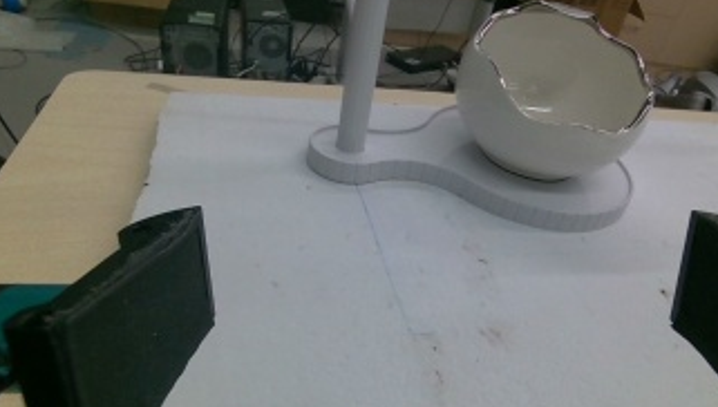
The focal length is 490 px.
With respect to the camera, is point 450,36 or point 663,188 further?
point 450,36

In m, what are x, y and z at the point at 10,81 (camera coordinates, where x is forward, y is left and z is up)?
(1.767, 1.209, 0.425)

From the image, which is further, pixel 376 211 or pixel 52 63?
pixel 52 63

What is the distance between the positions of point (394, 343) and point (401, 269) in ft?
0.171

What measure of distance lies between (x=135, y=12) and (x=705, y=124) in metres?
2.455

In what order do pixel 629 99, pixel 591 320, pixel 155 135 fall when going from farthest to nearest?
pixel 155 135
pixel 629 99
pixel 591 320

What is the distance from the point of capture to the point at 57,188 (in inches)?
12.52

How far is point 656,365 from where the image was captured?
0.238 metres

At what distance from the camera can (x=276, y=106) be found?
0.411 m

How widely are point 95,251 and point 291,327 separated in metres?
0.127

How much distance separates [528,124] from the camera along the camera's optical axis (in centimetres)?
29.7

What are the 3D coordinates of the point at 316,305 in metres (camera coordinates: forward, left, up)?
(0.242, 0.020, -0.050)

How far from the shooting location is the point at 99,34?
2.210 m

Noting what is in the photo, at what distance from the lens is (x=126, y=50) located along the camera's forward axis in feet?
6.980

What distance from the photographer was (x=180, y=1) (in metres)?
1.578

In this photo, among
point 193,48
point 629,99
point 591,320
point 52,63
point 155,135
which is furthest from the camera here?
point 52,63

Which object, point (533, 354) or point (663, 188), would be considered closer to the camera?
point (533, 354)

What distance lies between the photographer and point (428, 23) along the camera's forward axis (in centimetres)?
205.8

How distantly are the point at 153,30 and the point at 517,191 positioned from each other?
8.005ft

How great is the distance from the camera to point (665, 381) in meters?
0.230

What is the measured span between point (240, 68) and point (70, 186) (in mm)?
1434

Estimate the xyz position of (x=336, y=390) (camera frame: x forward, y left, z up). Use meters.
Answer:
(0.206, 0.009, -0.079)

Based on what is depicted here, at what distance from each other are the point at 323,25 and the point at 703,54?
214.4 cm
